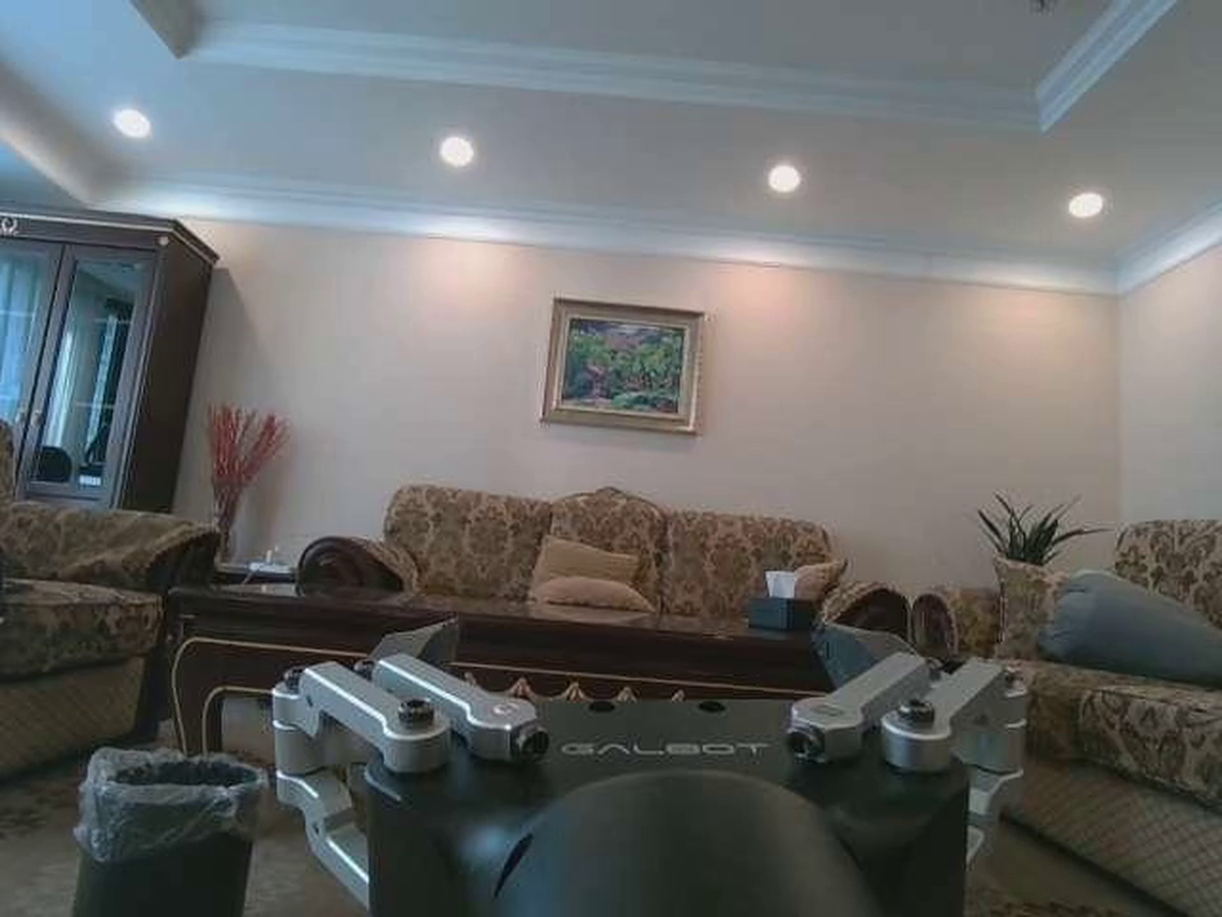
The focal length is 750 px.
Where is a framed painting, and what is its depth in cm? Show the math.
Location: (625, 365)
Opposite edges: (548, 359), (697, 374)
Size in the image = sqrt((697 - 548)**2 + (374 - 359)**2) = 150 px
True size ~ 76.7 cm
Distance = focal length * true size / size in the image = 750 * 76.7 / 150 = 383.5 cm
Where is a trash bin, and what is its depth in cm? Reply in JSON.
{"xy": [163, 824], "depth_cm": 98.4}
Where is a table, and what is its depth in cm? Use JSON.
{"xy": [480, 640], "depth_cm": 154.6}
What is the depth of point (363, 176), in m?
3.829
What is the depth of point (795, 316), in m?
3.927
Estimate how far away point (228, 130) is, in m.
3.518
